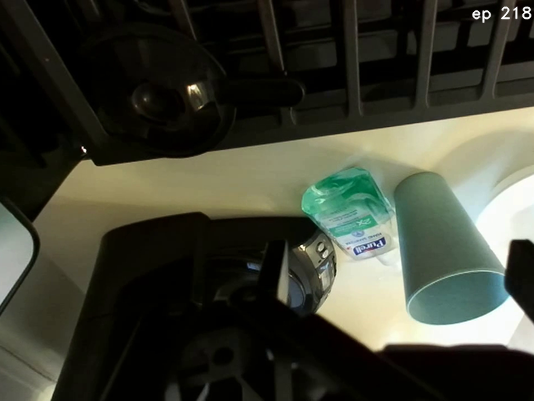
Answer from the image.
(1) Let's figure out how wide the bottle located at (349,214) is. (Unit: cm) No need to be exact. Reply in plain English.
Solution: I'd say 7 centimetres.
